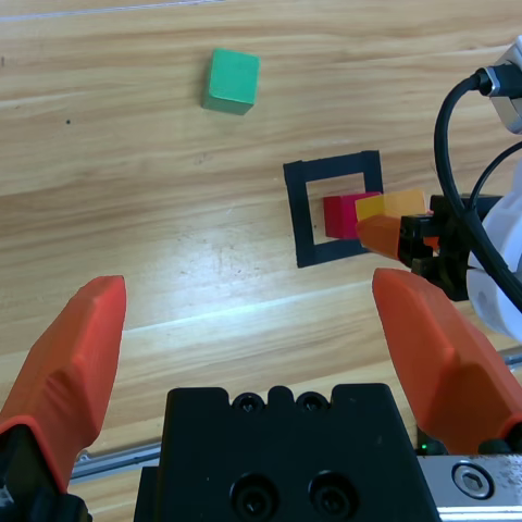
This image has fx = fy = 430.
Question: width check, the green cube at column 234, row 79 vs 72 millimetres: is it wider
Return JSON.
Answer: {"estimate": false}

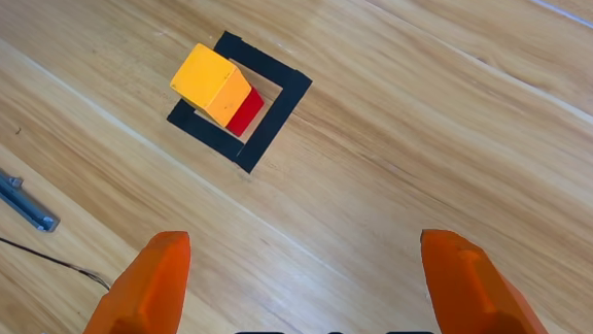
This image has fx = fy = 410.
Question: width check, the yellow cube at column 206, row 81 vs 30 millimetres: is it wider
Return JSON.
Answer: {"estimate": true}

